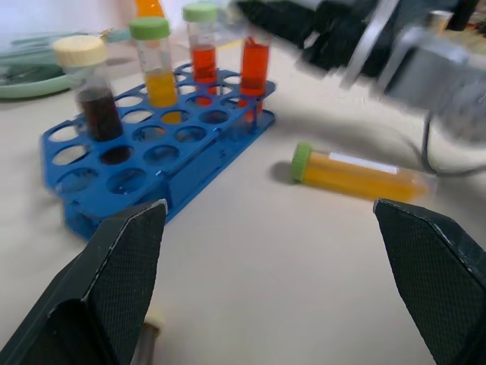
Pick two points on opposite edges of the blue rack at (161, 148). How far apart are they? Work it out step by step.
Real size: about 19.3 cm
Edge pixels: (61, 198), (257, 102)
Size in pixels = sqrt((257 - 61)^2 + (198 - 102)^2) = 218 px
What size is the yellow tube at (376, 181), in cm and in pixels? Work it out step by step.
Real size: about 11.7 cm
Edge pixels: (292, 160), (428, 194)
Size in pixels = sqrt((428 - 292)^2 + (194 - 160)^2) = 140 px
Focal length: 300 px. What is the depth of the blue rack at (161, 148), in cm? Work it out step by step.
Depth = focal length * real size / size in pixels = 300 * 19.3 / 218 = 26.6 cm
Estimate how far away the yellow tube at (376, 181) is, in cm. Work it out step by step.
Depth = focal length * real size / size in pixels = 300 * 11.7 / 140 = 25.1 cm
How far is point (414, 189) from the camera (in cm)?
24.5
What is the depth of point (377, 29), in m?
0.23
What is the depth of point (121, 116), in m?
0.29
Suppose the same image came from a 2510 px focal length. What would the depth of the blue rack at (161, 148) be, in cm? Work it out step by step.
Depth = focal length * real size / size in pixels = 2510 * 19.3 / 218 = 222.2 cm
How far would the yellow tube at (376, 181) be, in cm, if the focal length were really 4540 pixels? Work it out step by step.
Depth = focal length * real size / size in pixels = 4540 * 11.7 / 140 = 379.4 cm
